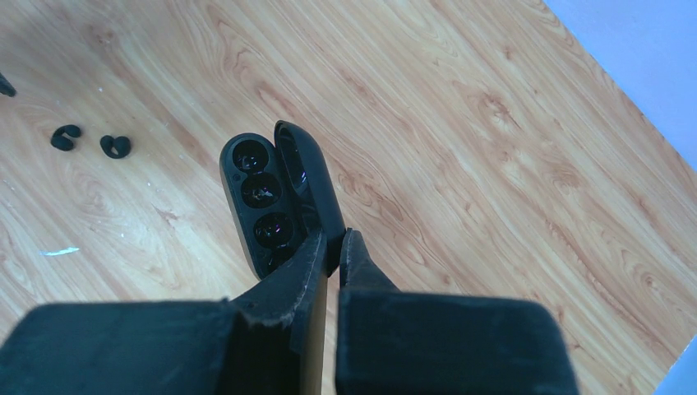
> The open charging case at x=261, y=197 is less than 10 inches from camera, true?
Yes.
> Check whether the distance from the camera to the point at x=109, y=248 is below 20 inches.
Yes.
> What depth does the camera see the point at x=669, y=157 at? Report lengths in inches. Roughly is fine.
17 inches.
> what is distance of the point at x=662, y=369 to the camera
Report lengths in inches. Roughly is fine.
16 inches.
